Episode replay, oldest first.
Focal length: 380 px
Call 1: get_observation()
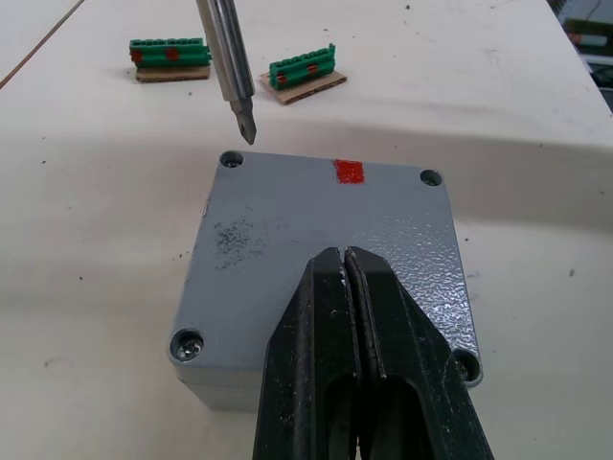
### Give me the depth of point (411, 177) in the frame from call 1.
Point (411, 177) in the frame from call 1 sits about 125 millimetres away.

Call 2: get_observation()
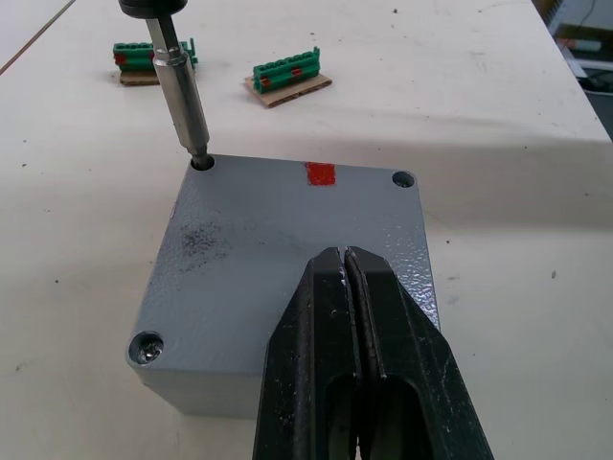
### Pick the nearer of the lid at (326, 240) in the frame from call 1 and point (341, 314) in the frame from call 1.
The nearer one is point (341, 314) in the frame from call 1.

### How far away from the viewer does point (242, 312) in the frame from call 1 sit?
Depth: 96 millimetres.

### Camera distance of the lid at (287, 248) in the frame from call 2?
106 millimetres, roughly.

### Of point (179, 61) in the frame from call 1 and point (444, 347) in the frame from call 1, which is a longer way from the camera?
That would be point (179, 61) in the frame from call 1.

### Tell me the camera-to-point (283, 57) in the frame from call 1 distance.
261 millimetres from the camera.

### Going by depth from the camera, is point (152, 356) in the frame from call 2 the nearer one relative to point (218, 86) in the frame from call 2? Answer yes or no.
yes

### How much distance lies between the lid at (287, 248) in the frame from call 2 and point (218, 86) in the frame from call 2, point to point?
approx 174 millimetres

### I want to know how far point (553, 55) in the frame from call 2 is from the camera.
307 millimetres or so.

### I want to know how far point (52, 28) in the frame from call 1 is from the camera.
The depth is 259 millimetres.

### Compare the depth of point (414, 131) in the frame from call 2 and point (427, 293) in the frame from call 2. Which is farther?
Point (414, 131) in the frame from call 2, I'd say.

